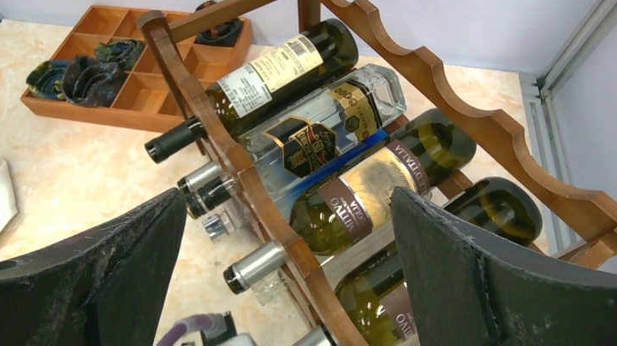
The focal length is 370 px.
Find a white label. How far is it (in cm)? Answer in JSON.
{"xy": [243, 85], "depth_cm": 44.4}
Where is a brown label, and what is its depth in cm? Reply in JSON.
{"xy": [362, 121], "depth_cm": 41.9}
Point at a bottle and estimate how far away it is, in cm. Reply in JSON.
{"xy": [317, 55], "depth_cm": 45.9}
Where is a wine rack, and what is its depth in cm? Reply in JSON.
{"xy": [614, 228], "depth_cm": 25.9}
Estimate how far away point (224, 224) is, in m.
0.469
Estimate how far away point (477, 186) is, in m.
0.356
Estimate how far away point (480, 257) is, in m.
0.081
